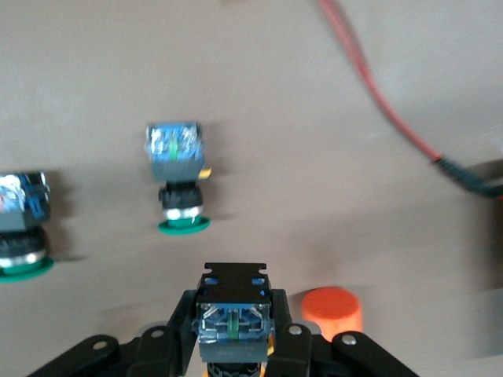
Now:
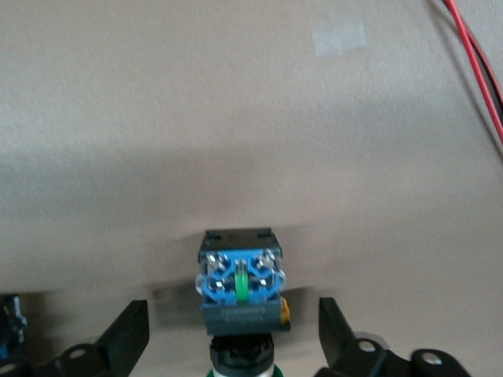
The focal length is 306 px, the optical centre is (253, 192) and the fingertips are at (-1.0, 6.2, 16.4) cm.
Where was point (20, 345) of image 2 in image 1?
[47, 202]
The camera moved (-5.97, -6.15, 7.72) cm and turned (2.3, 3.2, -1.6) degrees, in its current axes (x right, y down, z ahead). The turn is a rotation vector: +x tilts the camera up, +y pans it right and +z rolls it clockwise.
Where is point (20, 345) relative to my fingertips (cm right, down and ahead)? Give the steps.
Match in image 1: (47, 202)
Lens distortion: small
Without the rotation = (47, 202) rotated by (-2.3, -3.2, 1.6) degrees = (20, 209)
Parallax in y = 209 − 345 = -136 px
Pixels from centre = 209 − 192 = 17 px
Depth = (focal length × move down − pixels from centre × move ahead) / parallax = (306 × (-6.15) − 17 × 7.72) / (-136) = (-1881.9 − 131.24) / (-136) = -2013.14 / (-136) = 14.8 cm
Right of the camera ≈ -11.4 cm
Down from the camera ≈ 7.5 cm
Offset = (right, down, depth) − fingertips = (-11.4, 7.5, 14.8) − (-1.0, 6.2, 16.4) = (-10.4, 1.3, -1.6) cm
Between the fingers? no
